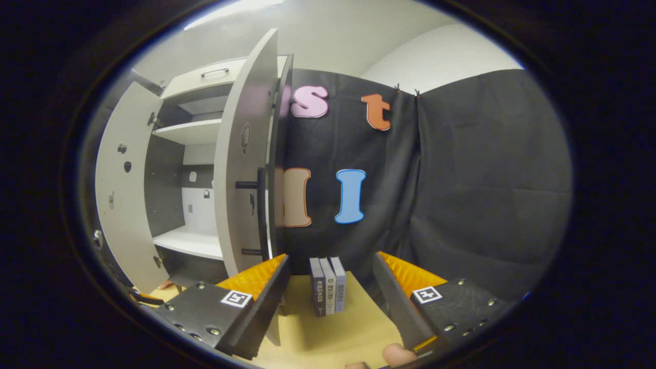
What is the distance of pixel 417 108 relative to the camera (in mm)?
781

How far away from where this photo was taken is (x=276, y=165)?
422 mm

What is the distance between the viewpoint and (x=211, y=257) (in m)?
0.401

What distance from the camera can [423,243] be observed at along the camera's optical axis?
69.6 centimetres

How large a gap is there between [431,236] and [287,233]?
71.1cm

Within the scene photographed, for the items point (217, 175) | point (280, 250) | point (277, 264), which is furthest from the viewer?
point (280, 250)

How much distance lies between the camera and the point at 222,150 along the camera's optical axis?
146 mm

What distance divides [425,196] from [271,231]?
720mm

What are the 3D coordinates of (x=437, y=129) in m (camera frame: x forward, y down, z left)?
(0.638, -0.330, -0.553)

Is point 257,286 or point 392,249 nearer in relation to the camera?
point 257,286

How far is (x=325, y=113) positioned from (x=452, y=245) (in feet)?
3.111

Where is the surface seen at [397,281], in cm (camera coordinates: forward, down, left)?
(8.8, 7.3, -4.8)

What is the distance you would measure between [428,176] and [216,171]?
32.85 inches

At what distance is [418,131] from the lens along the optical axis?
76.7 centimetres

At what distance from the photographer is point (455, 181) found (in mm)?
552

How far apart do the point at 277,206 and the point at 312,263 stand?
30.1 cm

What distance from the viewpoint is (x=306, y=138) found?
0.746m

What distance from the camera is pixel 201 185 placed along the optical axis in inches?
23.57

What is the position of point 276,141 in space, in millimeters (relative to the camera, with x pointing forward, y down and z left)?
(384, -134, 130)

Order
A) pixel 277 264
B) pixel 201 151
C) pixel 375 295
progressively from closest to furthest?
1. pixel 277 264
2. pixel 201 151
3. pixel 375 295

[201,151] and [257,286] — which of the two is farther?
[201,151]

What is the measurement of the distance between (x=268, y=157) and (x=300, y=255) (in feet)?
2.024
